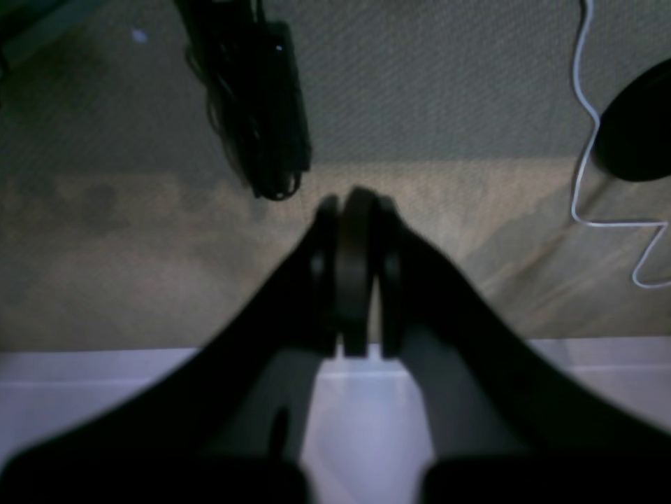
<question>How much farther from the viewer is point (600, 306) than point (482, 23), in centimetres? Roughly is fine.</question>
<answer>About 17 centimeters</answer>
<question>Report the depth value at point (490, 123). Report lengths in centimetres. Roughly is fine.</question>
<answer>About 24 centimeters</answer>
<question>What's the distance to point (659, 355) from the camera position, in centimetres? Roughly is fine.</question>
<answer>About 41 centimeters</answer>
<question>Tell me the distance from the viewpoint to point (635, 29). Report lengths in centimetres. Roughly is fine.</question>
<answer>About 20 centimeters</answer>
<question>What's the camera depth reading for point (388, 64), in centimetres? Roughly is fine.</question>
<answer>About 22 centimeters</answer>
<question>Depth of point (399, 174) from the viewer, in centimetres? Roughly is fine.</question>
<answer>About 27 centimeters</answer>
